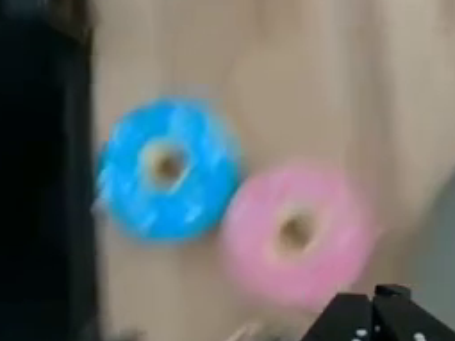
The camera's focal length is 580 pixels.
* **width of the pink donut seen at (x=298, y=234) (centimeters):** 8.1
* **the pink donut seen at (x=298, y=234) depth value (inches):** 12.7
